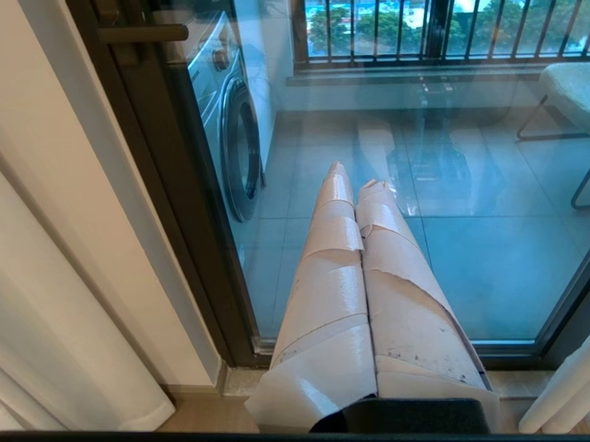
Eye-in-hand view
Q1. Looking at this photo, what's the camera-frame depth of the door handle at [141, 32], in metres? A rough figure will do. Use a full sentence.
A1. The camera is separated from the door handle at [141, 32] by 0.54 metres.

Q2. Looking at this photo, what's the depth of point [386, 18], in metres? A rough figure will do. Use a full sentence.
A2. The camera is separated from point [386, 18] by 0.58 metres.

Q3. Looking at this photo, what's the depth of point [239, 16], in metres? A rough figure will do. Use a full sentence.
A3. The camera is separated from point [239, 16] by 0.60 metres.

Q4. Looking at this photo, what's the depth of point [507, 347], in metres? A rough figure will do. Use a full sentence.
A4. The camera is separated from point [507, 347] by 1.21 metres.

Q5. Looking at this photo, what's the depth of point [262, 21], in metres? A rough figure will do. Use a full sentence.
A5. The camera is separated from point [262, 21] by 0.60 metres.

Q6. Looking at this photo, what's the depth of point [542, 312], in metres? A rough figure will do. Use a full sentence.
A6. The camera is separated from point [542, 312] by 1.05 metres.

